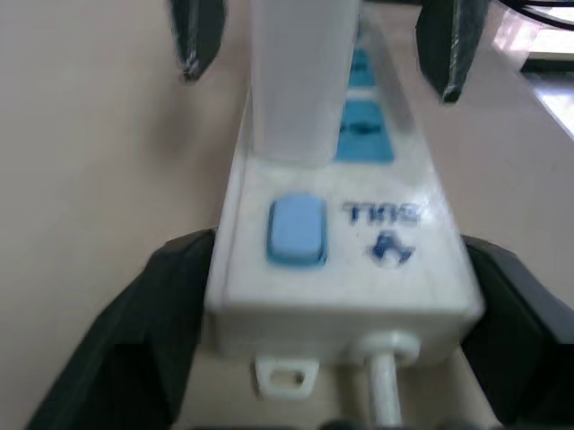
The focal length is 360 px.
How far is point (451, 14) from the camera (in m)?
0.09
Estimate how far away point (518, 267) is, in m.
0.07
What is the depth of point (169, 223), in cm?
12.3
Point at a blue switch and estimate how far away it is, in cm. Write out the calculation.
Position in the image: (296, 231)
Edges: (267, 229), (326, 229)
Size in the image = 326 − 267 = 59 px
Real size ≈ 1.3 cm
Depth = focal length × real size ÷ size in the image = 360 × 1.3 ÷ 59 = 7.9 cm
